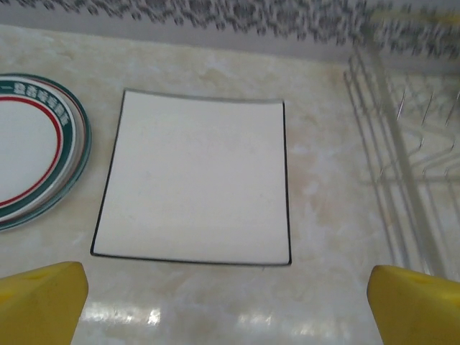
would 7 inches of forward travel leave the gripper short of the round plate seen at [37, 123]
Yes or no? yes
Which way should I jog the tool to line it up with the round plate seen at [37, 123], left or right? left
